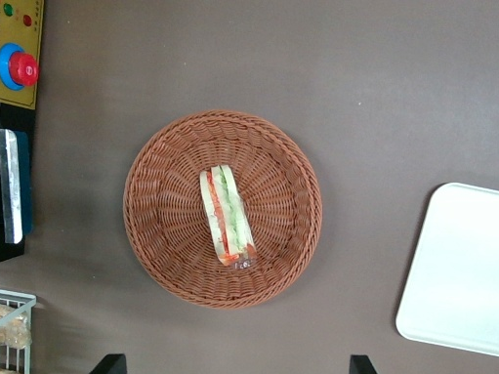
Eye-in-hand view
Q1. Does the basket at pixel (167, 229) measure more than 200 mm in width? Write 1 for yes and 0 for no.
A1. 1

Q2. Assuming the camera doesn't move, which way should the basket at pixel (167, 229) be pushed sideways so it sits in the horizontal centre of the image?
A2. right

